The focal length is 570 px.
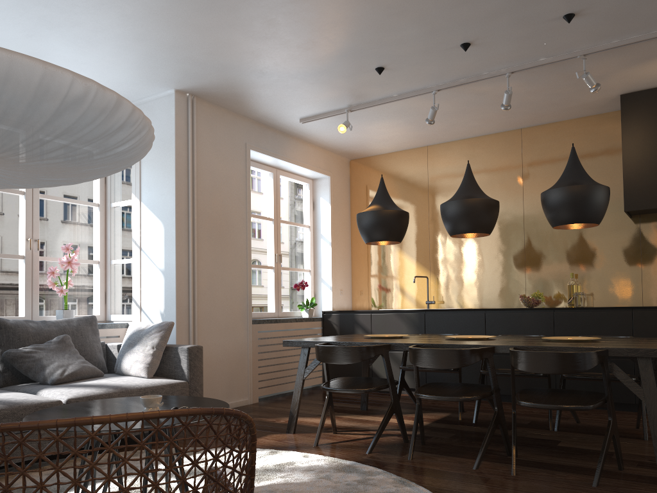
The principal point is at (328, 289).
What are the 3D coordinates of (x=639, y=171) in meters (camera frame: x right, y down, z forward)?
(2.73, -1.03, 4.97)

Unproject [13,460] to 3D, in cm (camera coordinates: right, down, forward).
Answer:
(-169, 92, 305)

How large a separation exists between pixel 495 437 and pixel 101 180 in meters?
4.08

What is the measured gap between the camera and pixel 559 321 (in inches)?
201

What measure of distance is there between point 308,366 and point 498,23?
2692 mm

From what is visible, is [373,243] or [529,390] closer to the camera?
[529,390]

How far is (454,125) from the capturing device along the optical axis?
588 centimetres

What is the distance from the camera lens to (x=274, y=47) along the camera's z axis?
13.4ft

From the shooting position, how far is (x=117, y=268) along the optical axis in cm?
3033

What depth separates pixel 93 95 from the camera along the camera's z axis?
5.94ft

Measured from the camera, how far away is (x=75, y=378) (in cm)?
382

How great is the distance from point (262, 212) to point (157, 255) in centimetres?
4763

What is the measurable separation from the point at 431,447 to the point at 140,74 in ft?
11.7

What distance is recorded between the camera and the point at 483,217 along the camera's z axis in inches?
152

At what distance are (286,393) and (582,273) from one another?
3282 mm

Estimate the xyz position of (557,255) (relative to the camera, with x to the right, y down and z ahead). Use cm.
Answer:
(233, -35, 579)

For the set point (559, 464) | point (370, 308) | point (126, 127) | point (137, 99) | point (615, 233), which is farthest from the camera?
point (370, 308)

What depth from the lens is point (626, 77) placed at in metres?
4.72

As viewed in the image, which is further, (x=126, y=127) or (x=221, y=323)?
(x=221, y=323)

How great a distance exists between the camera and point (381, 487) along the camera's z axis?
9.33 ft

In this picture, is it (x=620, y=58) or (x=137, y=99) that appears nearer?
(x=620, y=58)

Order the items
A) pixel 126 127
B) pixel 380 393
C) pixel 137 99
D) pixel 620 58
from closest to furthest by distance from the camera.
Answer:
pixel 126 127
pixel 620 58
pixel 137 99
pixel 380 393

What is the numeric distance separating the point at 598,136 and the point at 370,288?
117 inches
